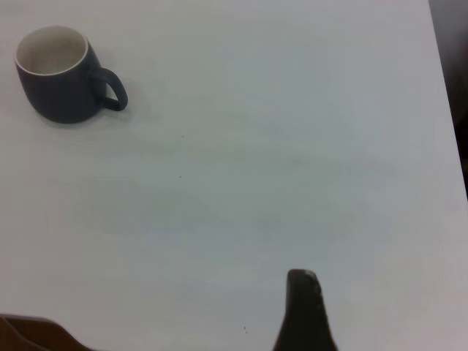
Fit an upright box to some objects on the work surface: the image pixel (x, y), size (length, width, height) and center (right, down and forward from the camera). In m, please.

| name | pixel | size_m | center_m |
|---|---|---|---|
| dark gray mug | [61, 74] | [0.107, 0.084, 0.093] | [-0.190, -0.120, 0.533] |

